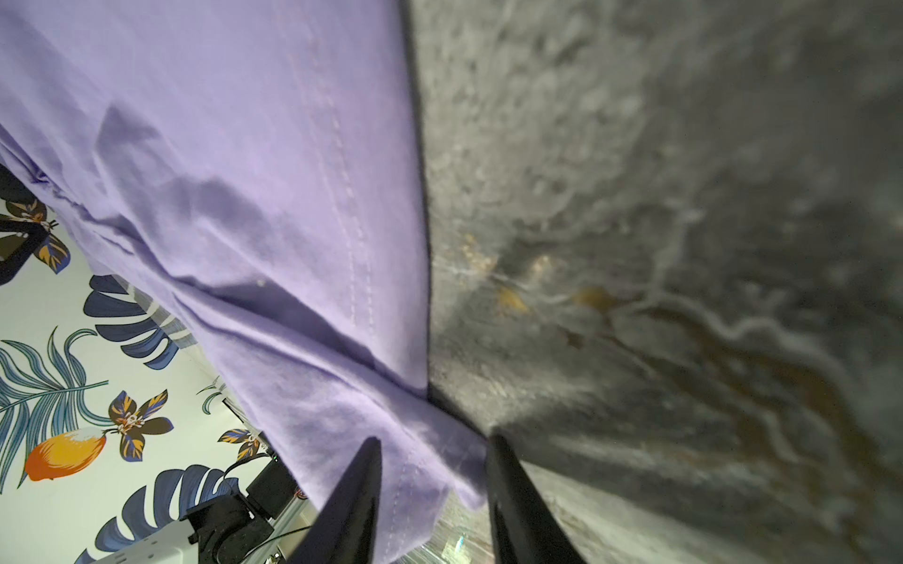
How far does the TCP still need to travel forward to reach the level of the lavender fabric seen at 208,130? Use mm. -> 13
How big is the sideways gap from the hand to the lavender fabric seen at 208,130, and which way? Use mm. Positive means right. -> -51
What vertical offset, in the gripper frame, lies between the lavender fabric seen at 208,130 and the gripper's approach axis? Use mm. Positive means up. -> +84
